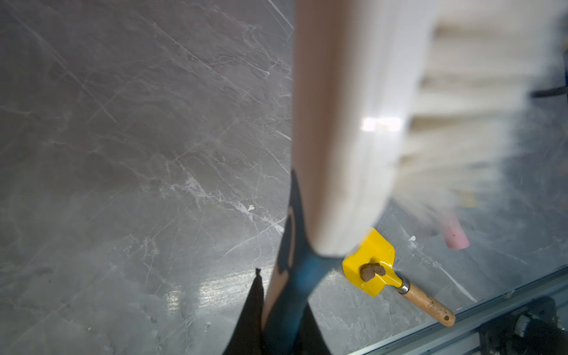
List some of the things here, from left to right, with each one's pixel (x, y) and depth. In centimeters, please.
- brown lump: [368, 271], 25.7 cm
- yellow shovel: [369, 269], 25.9 cm
- pink cylinder: [453, 233], 27.8 cm

